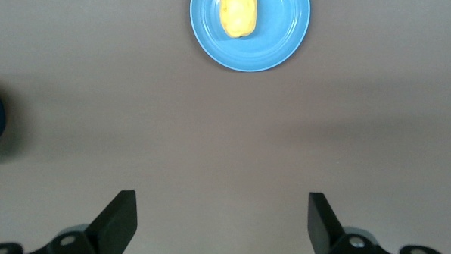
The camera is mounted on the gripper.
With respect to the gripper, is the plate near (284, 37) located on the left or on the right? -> right
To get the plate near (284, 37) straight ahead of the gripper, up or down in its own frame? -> up
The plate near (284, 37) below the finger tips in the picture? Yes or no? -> no
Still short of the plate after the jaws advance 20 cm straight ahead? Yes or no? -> yes
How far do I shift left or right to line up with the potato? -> 0.5 cm right
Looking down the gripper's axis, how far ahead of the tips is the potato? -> 31.4 cm
